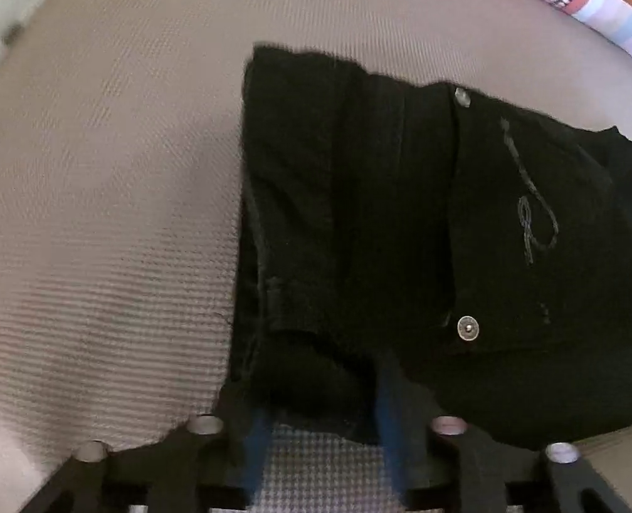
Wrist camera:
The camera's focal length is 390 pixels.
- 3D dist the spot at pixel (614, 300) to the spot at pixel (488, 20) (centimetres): 30.6
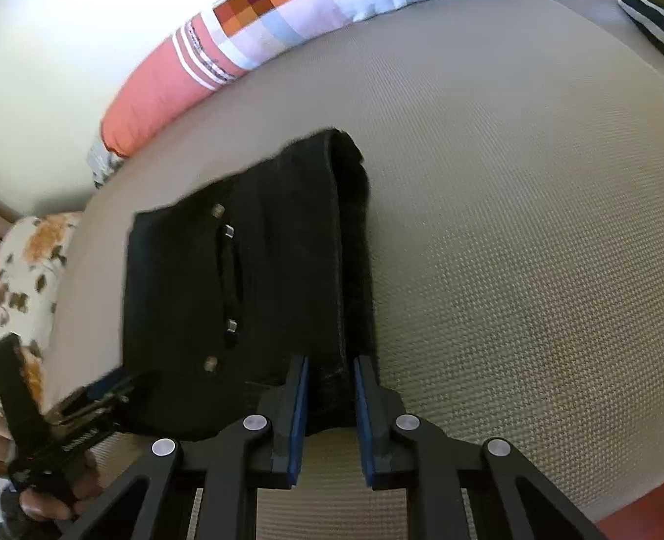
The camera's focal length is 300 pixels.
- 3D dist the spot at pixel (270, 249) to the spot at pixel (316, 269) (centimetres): 3.9
